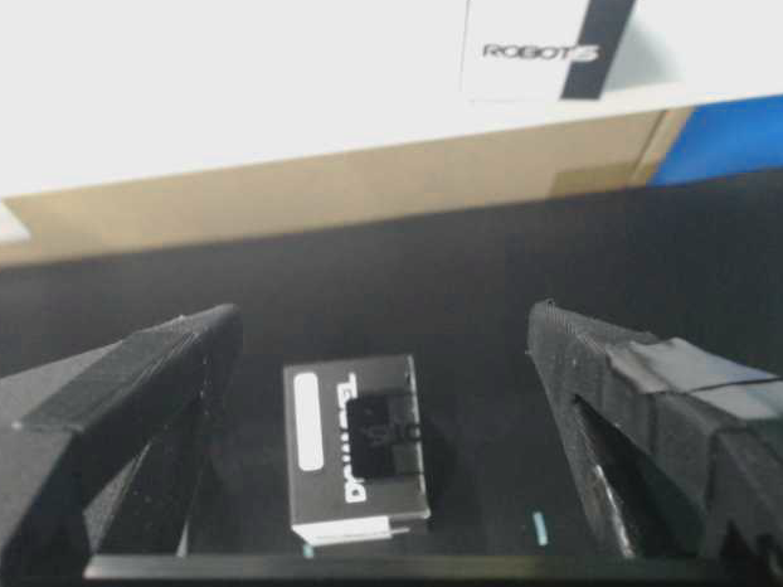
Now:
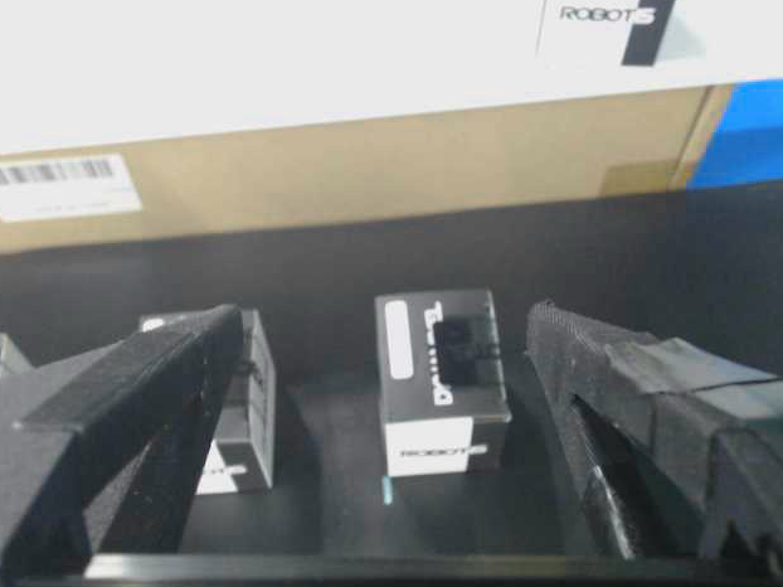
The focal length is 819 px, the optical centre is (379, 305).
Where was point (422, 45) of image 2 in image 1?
[329, 64]
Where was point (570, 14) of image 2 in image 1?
[496, 52]
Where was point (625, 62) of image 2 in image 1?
[563, 97]
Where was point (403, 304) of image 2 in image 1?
[313, 376]
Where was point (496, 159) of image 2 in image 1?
[428, 173]
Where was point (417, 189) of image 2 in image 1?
[341, 203]
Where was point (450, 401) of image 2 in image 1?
[362, 497]
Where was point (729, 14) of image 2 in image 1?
[695, 17]
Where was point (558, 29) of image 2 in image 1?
[481, 66]
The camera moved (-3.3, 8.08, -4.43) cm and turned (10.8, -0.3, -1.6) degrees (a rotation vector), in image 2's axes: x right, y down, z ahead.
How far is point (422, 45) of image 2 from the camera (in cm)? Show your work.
Match in image 1: (329, 64)
Lens distortion: small
With the camera's turn undone = (329, 64) rotated by (-10.8, 0.3, 1.6) degrees = (339, 224)
Disparity in y = 224 - 45 = 179 px
Pixels from centre = 224 - 305 = -81 px
Depth = (focal length * move down - pixels from centre * move ahead) / disparity = (819 * 8.08 - (-81) * (-4.43)) / 179 = (6617.52 - 358.83) / 179 = 6258.69 / 179 = 35.0 cm
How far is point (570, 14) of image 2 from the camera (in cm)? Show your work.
Match in image 1: (496, 52)
Lens distortion: small
With the camera's turn undone = (496, 52) rotated by (-10.8, 0.3, 1.6) degrees = (500, 217)
Disparity in y = 217 - 14 = 203 px
Pixels from centre = 217 - 305 = -88 px
Depth = (focal length * move down - pixels from centre * move ahead) / disparity = (819 * 8.08 - (-88) * (-4.43)) / 203 = (6617.52 - 389.84) / 203 = 6227.68 / 203 = 30.7 cm
